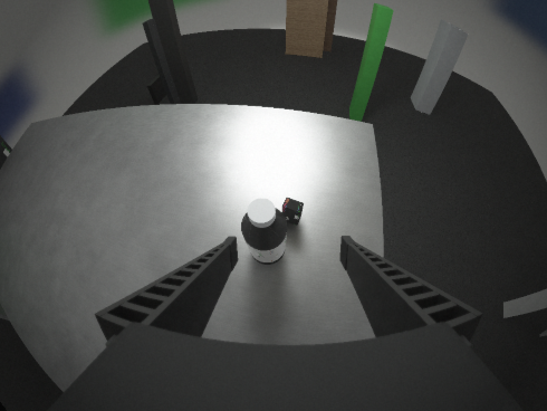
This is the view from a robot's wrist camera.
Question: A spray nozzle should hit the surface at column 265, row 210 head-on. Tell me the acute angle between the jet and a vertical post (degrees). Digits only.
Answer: 0

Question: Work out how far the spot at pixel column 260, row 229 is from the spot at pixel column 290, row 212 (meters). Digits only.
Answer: 0.11

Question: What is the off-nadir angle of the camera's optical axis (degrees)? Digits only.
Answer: 28

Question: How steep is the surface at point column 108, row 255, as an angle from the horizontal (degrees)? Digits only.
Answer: 0

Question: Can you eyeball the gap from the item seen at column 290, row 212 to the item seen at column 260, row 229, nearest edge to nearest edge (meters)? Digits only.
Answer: 0.03

